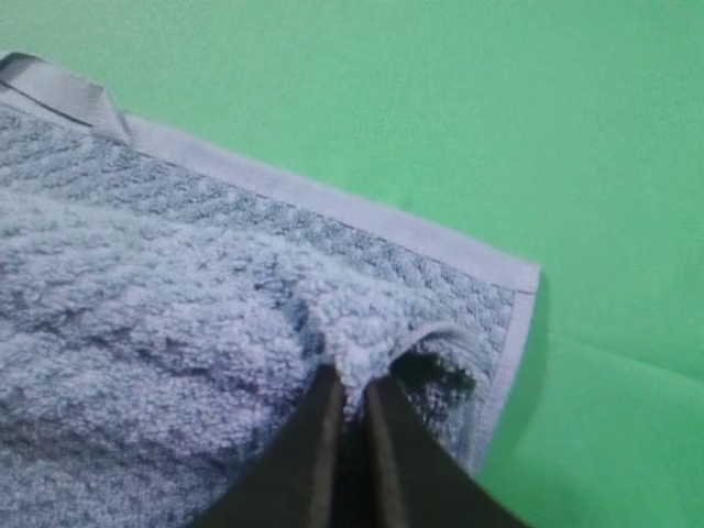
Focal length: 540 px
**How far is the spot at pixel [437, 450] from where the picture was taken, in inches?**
Approx. 3.4 inches

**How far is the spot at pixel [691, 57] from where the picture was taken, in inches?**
Approx. 9.7 inches

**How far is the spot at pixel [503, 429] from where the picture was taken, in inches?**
Approx. 8.6 inches

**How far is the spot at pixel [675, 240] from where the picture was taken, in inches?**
Approx. 9.2 inches

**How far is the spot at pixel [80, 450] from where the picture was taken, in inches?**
Approx. 6.4 inches

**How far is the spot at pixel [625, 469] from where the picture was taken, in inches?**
Approx. 8.6 inches

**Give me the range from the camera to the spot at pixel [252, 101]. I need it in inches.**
Approx. 9.1 inches

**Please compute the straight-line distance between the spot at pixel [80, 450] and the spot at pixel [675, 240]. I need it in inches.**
Approx. 9.4 inches

